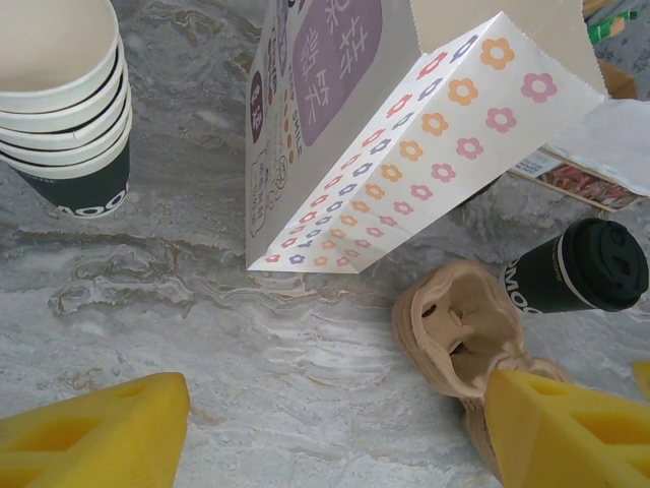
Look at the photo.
To give the dark lidded cup near 579,269 more sideways clearance from the carrier near 457,325, which way should the dark lidded cup near 579,269 be slid in the image, right or left?
=> right
In a left-right flipped copy of this image, is the carrier near 457,325 to the left or right of the gripper?
=> left
Would a rightward sideways sweep of the gripper, in the camera's view, be the direction that could clip the dark lidded cup near 579,269?
=> yes
